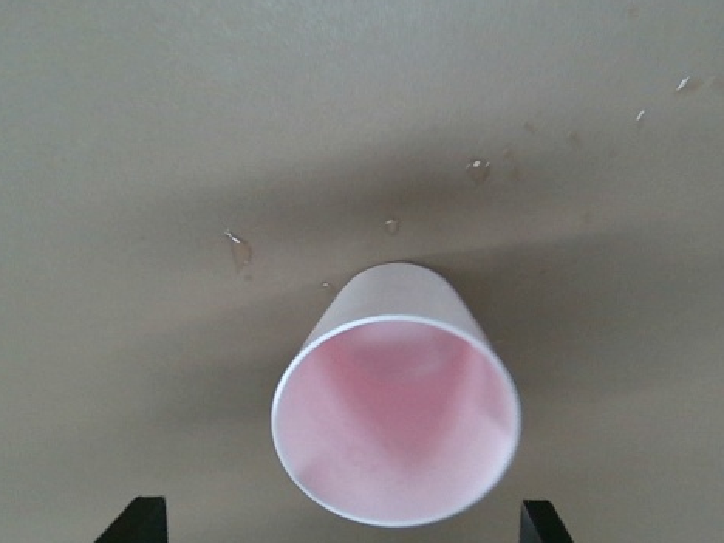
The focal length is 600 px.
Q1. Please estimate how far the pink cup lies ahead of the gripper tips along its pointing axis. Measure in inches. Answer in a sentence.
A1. The approach depth from the fingertips to the pink cup is about 4.0 inches.

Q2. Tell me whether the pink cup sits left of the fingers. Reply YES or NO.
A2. NO

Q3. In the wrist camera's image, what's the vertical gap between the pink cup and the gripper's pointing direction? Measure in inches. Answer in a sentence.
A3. In gripper coordinates, the vertical delta from the gripper's pointing axis to the pink cup is 0.9 inches up.

